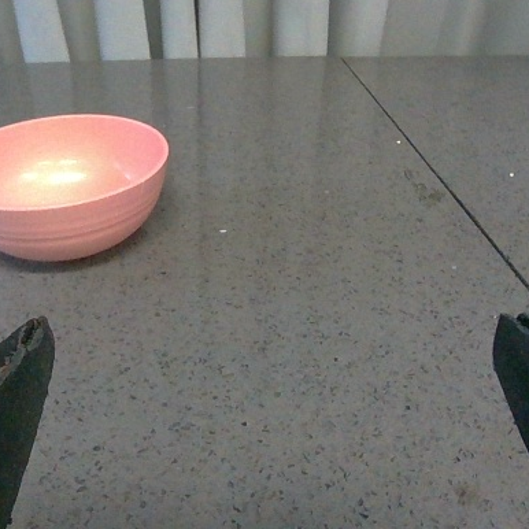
**Question:** does the gripper need to shift left to line up with the bowl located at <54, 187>
**Answer:** yes

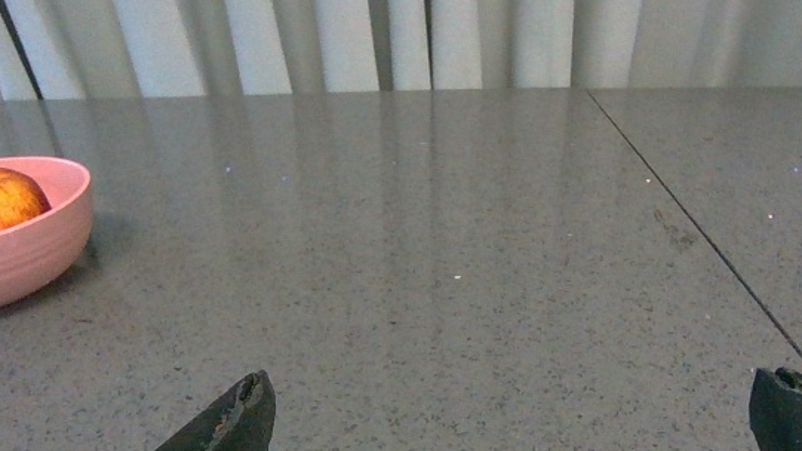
**Question:** does the gripper need to shift left to line up with the bowl located at <24, 252>
**Answer:** yes

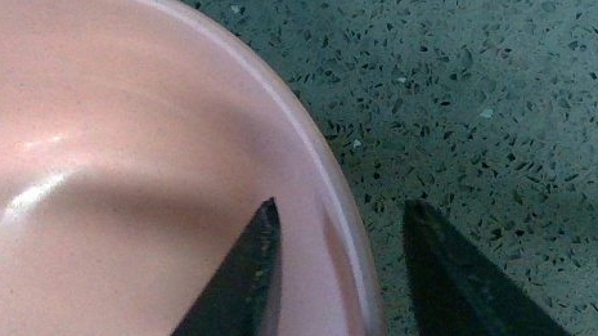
**Question:** does the gripper need to shift left to line up with the deep pink bowl located at <26, 209>
**Answer:** yes

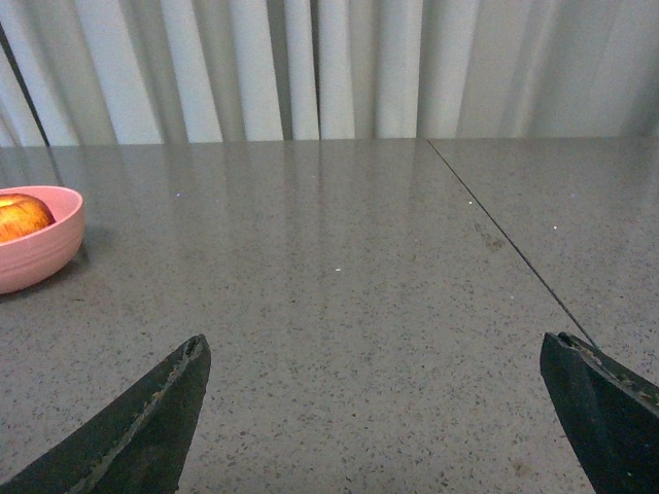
**Question:** does the gripper need to shift left to line up with the bowl located at <42, 253>
**Answer:** yes

